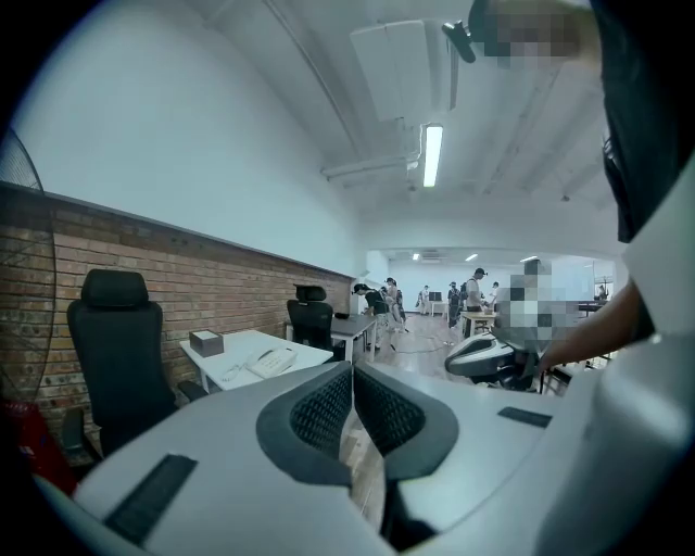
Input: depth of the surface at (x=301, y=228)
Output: 5.9 feet
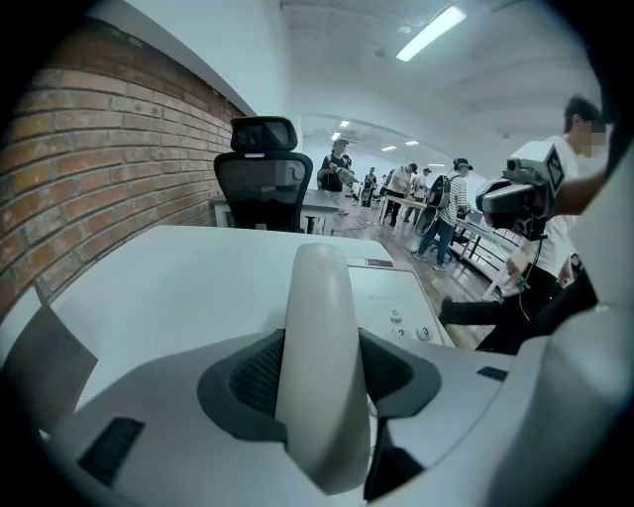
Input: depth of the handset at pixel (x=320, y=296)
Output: 0.4 feet
